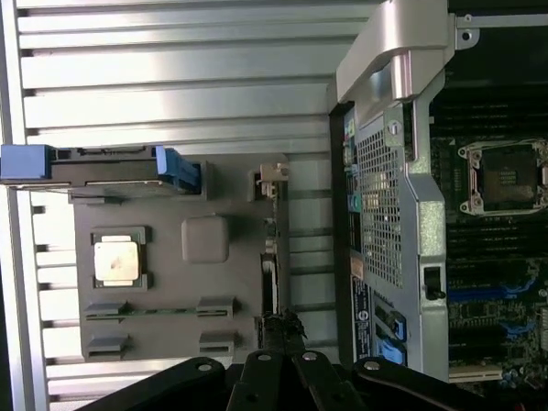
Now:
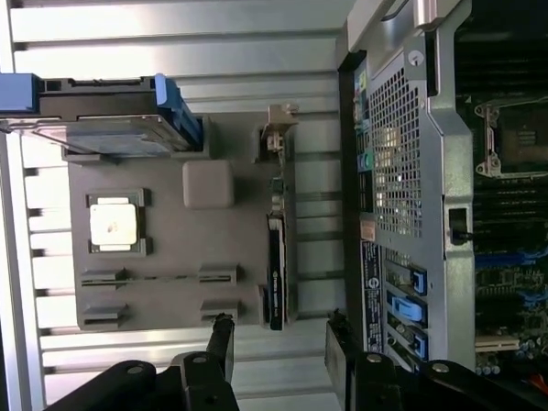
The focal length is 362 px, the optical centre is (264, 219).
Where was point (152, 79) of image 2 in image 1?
[153, 148]
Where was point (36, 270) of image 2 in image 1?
[42, 302]
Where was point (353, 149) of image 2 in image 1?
[343, 189]
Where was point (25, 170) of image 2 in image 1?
[33, 208]
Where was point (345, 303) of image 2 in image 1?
[337, 334]
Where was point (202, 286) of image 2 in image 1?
[200, 320]
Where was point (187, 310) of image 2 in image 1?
[186, 341]
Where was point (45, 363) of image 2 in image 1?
[50, 391]
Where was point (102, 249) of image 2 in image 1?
[105, 284]
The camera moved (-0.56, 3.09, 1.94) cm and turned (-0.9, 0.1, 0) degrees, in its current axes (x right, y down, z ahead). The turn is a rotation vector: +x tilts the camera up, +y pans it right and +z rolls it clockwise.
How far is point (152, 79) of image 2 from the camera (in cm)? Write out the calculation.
Same point in image 1: (153, 148)
Lens distortion: small
With the camera's turn undone = (153, 148) rotated by (0.9, -0.1, 0) degrees = (152, 142)
Shift in y = 142 - 79 = 63 px
Pixels from centre = 142 - 219 = -77 px
Depth = (focal length * move down - pixels from centre * move ahead) / shift = (362 * 3.09 - (-77) * 1.94) / 63 = (1118.58 - (-149.38)) / 63 = 1267.96 / 63 = 20.1 cm
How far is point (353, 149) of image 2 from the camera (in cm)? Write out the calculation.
Same point in image 1: (343, 189)
Lens distortion: small
With the camera's turn undone = (343, 189) rotated by (0.9, -0.1, 0) degrees = (342, 183)
Shift in y = 183 - 149 = 34 px
Pixels from centre = 183 - 219 = -36 px
Depth = (focal length * move down - pixels from centre * move ahead) / shift = (362 * 3.09 - (-36) * 1.94) / 34 = (1118.58 - (-69.84)) / 34 = 1188.42 / 34 = 35.0 cm
